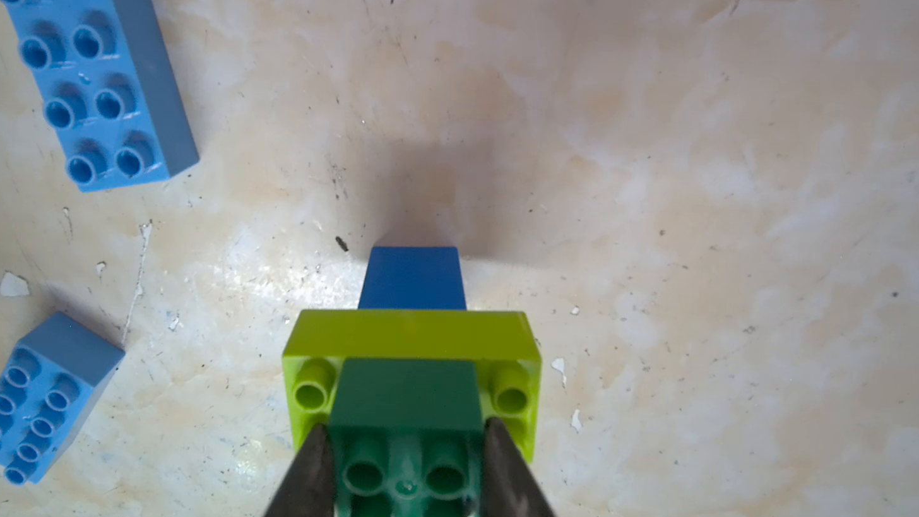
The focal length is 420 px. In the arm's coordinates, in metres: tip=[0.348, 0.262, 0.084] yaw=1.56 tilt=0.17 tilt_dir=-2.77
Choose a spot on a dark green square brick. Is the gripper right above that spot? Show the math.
Dark green square brick: pixel (408, 396)
Spot straight below the gripper: (405, 447)
Error right in the picture ≈ 0.001 m
Error up in the picture ≈ 0.017 m
Picture right, in the arm's axes = (cos(yaw), sin(yaw)) = (cos(1.56), sin(1.56)) = (0.011, 1.000)
Picture up, in the arm's axes = (-sin(yaw), cos(yaw)) = (-1.000, 0.011)
Move = error right · picture right + error up · picture up = 0.001 · (0.011, 1.000) + 0.017 · (-1.000, 0.011) = (-0.017, 0.001) m
Goal = tip + move = (0.348, 0.262) + (-0.017, 0.001) = (0.331, 0.263) m
Distance to move = √((-0.017)² + 0.001²) = 0.017 m
Lined up (within 0.02 m)? 0.017 < 0.02, so yes
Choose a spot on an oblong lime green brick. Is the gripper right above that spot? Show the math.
Oblong lime green brick: pixel (410, 338)
Spot straight below the gripper: (405, 447)
Error right in the picture ≈ 0.001 m
Error up in the picture ≈ 0.020 m
Picture right, in the arm's axes = (cos(yaw), sin(yaw)) = (cos(1.56), sin(1.56)) = (0.011, 1.000)
Picture up, in the arm's axes = (-sin(yaw), cos(yaw)) = (-1.000, 0.011)
Move = error right · picture right + error up · picture up = 0.001 · (0.011, 1.000) + 0.020 · (-1.000, 0.011) = (-0.020, 0.001) m
Goal = tip + move = (0.348, 0.262) + (-0.020, 0.001) = (0.328, 0.263) m
Distance to move = √((-0.020)² + 0.001²) = 0.02002 m
Lined up (within 0.02 m)? 0.02002 ≥ 0.02, so no
